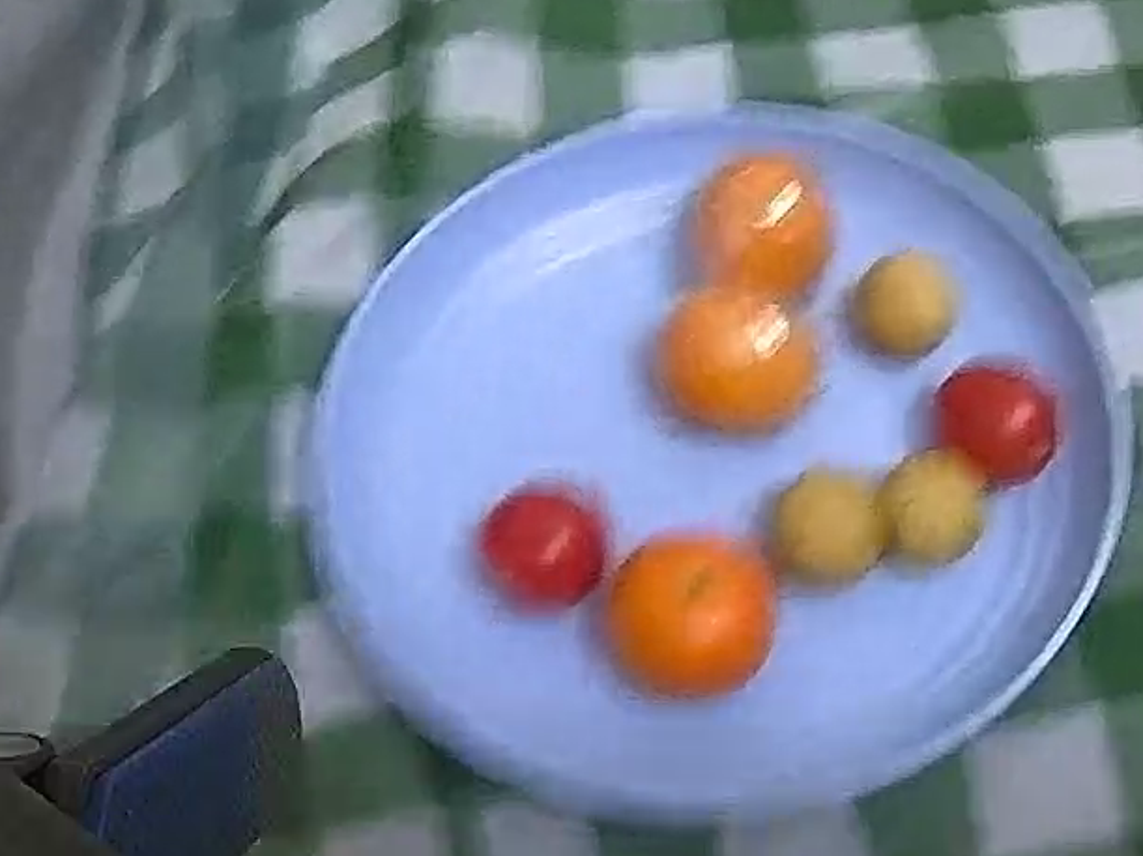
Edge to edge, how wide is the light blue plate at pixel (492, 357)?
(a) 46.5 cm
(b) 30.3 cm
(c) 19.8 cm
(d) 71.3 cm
c

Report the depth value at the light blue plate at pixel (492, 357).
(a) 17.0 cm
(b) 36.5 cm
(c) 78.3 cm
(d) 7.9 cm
b

